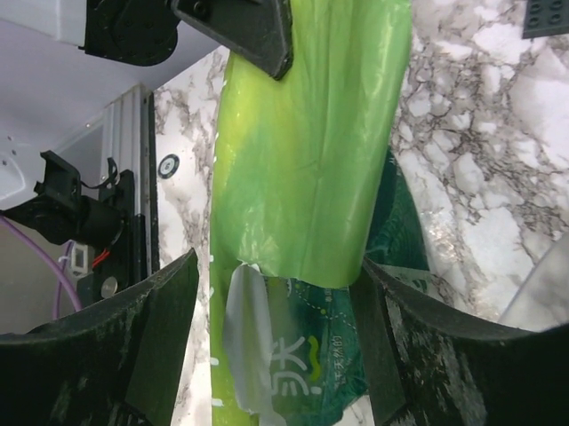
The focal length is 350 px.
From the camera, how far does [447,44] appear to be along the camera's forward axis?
368mm

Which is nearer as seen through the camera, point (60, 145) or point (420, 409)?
point (420, 409)

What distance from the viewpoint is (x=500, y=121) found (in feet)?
1.030

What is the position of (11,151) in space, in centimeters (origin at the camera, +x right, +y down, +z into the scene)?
(-28.3, -6.5, 35.4)

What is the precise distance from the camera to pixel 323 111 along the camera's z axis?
0.395 ft

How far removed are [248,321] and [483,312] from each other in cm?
20.9

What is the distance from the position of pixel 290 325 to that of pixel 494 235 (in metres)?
0.200

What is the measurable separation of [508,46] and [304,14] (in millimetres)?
302

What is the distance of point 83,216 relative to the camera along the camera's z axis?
449 mm

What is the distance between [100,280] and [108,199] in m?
0.127

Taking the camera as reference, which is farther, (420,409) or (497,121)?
(497,121)

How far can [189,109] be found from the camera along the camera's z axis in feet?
1.776

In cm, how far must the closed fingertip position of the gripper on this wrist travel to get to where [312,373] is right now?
8.0

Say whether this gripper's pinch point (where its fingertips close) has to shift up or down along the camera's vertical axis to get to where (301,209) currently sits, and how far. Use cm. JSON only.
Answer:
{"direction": "up", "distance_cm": 2.2}

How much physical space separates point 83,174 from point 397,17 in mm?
657

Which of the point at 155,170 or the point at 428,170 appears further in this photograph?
the point at 155,170

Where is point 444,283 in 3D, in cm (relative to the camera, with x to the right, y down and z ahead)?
(13.0, 5.7, 28.7)

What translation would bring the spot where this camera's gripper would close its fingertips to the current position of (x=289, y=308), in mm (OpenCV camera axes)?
(7, 29, 32)

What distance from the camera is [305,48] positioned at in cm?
13.2

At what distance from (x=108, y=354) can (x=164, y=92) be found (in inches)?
23.50

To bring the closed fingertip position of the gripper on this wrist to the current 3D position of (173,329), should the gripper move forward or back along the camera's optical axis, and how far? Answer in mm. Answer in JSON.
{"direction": "back", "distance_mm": 34}

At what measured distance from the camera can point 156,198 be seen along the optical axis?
1.654ft

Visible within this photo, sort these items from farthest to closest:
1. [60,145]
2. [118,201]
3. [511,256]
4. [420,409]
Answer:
[60,145] → [118,201] → [511,256] → [420,409]

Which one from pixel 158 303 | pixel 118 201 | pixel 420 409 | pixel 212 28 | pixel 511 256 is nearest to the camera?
pixel 420 409

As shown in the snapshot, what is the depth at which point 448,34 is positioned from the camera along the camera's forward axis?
1.221ft

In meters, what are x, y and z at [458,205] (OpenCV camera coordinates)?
(0.150, -0.008, 0.305)

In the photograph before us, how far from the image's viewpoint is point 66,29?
24.3 centimetres
